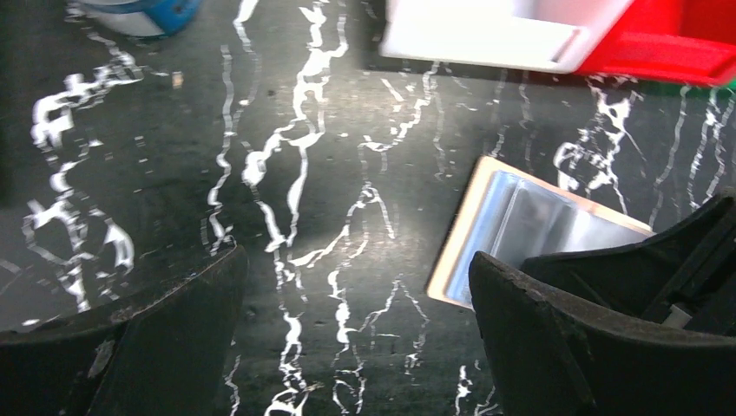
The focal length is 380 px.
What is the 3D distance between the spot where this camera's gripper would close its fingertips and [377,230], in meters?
0.10

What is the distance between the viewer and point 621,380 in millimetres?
62

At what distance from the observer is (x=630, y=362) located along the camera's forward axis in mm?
60

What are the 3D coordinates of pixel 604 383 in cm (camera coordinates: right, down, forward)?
(4.4, 3.1, 6.7)

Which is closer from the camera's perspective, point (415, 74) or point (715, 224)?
point (715, 224)

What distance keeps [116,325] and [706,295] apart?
0.22 meters

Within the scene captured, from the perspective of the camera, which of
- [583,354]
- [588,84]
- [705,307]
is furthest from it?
[588,84]

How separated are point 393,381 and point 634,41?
26.5cm

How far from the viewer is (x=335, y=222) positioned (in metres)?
0.24

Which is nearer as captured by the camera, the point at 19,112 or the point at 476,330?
the point at 19,112

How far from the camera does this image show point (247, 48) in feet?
0.69

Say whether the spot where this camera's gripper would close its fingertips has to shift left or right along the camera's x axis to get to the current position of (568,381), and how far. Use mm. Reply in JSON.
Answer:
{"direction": "right", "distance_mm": 46}

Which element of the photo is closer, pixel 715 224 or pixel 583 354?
pixel 583 354

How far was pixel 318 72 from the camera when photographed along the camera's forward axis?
222 millimetres

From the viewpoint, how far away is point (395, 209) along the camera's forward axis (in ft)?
0.81

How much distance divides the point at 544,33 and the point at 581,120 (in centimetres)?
9.4

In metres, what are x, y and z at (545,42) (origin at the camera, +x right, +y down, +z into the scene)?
(0.102, -0.094, 0.206)

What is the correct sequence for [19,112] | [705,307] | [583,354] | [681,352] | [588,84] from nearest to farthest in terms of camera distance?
[681,352] → [583,354] → [705,307] → [19,112] → [588,84]

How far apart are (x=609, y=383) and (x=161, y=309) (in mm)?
93

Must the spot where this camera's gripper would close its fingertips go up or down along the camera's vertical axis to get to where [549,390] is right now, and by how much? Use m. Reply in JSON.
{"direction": "down", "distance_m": 0.024}

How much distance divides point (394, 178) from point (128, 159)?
0.16m

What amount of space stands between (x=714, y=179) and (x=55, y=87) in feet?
1.53

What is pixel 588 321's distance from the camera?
0.08 meters

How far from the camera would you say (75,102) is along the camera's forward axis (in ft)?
0.65

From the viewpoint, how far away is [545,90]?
258 millimetres

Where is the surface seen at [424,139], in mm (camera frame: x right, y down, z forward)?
(41, -47, 244)

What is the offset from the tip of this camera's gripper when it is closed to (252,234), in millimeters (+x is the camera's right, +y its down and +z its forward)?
(-64, -4, 81)
